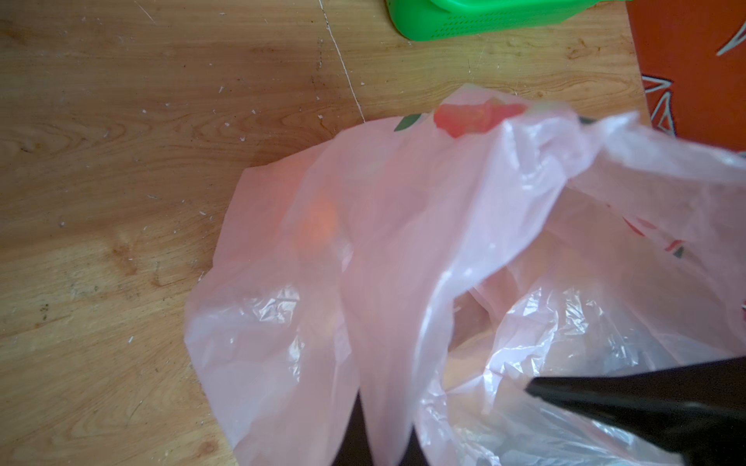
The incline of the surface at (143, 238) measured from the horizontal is 0 deg.
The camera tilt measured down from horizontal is 71 deg.
